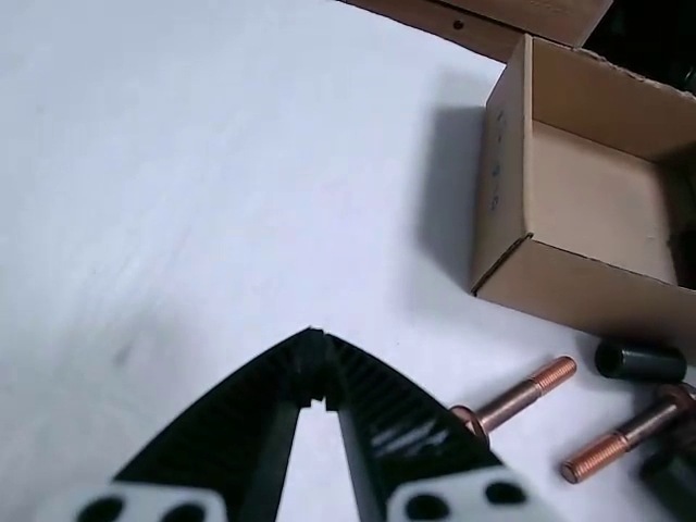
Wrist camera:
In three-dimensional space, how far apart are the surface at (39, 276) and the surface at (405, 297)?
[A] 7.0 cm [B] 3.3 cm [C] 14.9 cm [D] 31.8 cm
[C] 14.9 cm

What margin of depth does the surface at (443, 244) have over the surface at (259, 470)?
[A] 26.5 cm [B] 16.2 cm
[B] 16.2 cm

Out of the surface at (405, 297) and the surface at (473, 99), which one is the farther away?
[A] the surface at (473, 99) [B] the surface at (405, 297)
[A] the surface at (473, 99)

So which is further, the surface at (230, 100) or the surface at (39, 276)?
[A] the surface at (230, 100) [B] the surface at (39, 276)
[A] the surface at (230, 100)

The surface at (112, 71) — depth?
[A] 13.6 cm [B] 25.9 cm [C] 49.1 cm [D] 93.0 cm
[B] 25.9 cm

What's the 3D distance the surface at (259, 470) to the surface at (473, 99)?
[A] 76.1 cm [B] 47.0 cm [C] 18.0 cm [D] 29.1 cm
[D] 29.1 cm

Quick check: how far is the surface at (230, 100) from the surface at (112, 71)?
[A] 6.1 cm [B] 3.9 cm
[A] 6.1 cm

